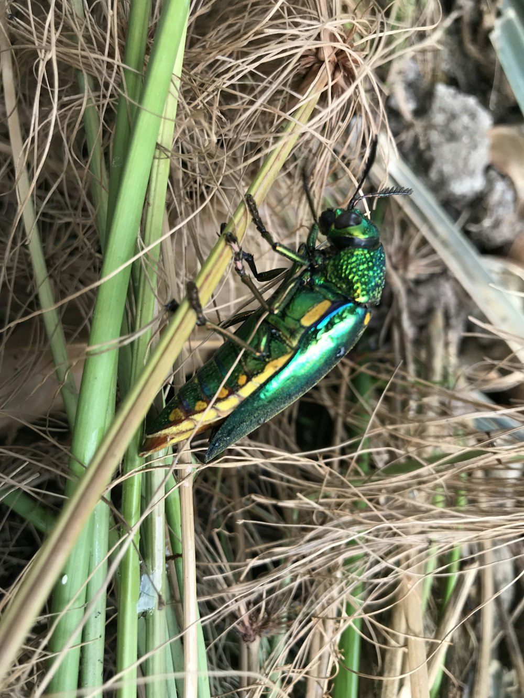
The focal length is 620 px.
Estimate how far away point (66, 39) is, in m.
0.091
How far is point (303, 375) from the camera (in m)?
0.090
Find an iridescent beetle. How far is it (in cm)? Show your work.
Position in the image: (283, 330)
Opposite edges: (146, 453), (400, 190)
Span in the image = sqrt((400 - 146)**2 + (453 - 190)**2) = 366 px
Real span ~ 5.2 cm
Distance from the camera = focal length * real span / span in the image = 620 * 5.2 / 366 = 8.8 cm
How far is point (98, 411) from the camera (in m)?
0.076
